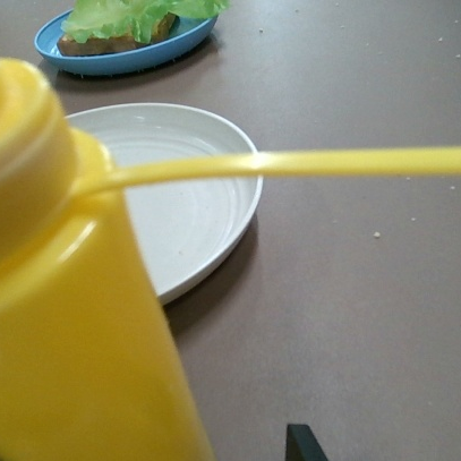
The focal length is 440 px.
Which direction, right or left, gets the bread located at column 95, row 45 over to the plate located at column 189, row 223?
right
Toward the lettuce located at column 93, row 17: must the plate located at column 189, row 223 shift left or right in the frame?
left
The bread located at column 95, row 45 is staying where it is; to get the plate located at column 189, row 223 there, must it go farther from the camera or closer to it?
farther
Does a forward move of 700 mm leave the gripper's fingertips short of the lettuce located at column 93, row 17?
no
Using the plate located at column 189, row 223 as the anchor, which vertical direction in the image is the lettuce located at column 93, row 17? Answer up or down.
up
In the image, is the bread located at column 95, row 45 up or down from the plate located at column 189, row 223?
up
